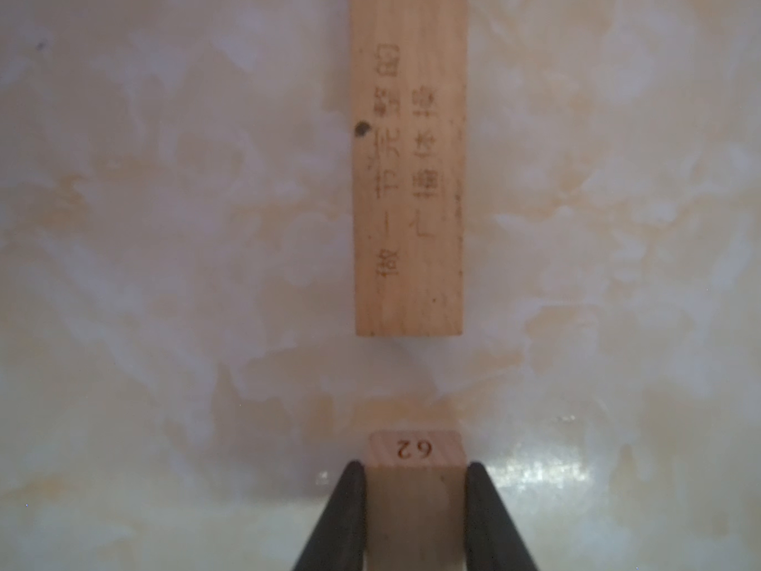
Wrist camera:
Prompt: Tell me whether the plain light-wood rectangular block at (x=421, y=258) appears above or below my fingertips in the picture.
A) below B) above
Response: B) above

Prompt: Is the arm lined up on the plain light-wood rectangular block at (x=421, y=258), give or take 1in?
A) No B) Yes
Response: A) No

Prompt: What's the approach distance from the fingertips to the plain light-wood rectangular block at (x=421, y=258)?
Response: 0.9cm

